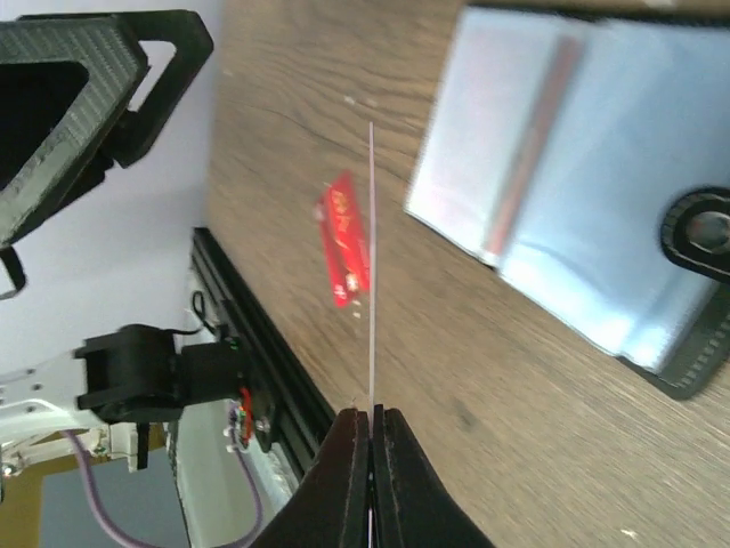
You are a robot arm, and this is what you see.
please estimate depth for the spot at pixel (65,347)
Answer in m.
0.708
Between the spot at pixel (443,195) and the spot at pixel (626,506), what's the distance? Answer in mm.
142
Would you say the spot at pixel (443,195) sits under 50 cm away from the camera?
yep
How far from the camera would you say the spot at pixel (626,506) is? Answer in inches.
6.1
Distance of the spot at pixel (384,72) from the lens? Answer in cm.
26.6
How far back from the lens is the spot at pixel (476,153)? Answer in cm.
19.3
